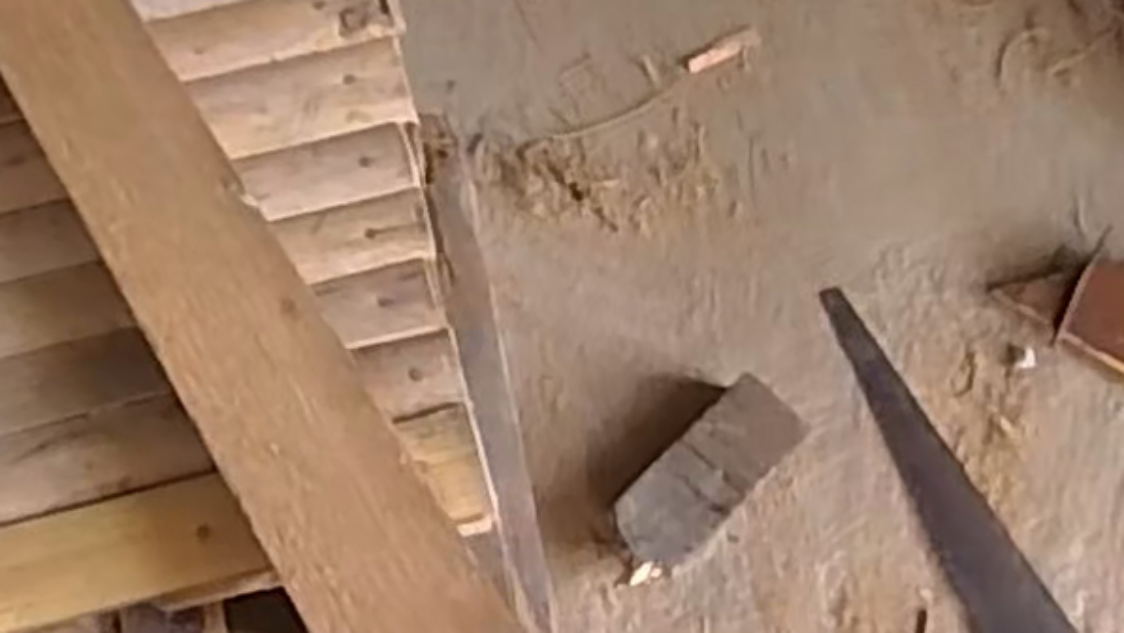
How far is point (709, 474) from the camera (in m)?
0.818
